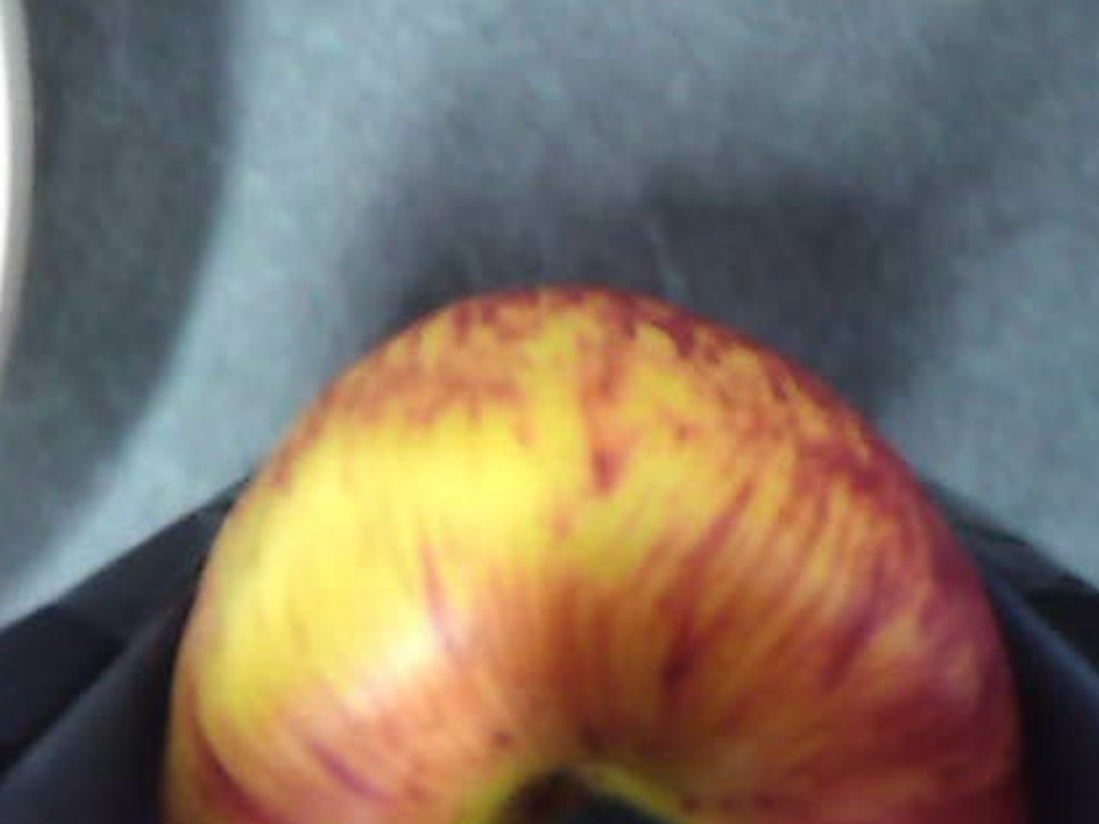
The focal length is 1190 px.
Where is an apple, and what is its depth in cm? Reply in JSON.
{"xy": [575, 547], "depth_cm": 7.7}
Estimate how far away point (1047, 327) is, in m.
0.142
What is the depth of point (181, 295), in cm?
14.5
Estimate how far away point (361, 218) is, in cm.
14.3
